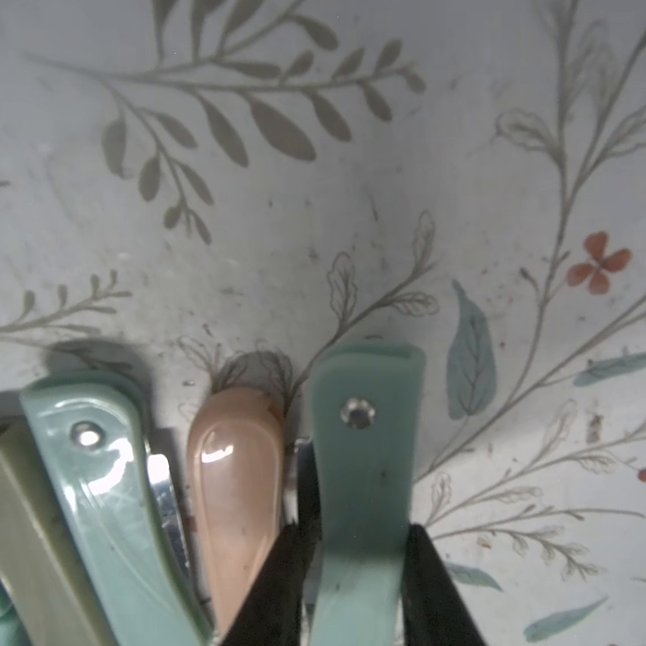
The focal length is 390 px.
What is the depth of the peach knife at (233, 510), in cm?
9.5
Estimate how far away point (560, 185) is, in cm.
8.2
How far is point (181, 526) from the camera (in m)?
0.10
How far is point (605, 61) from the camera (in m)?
0.07
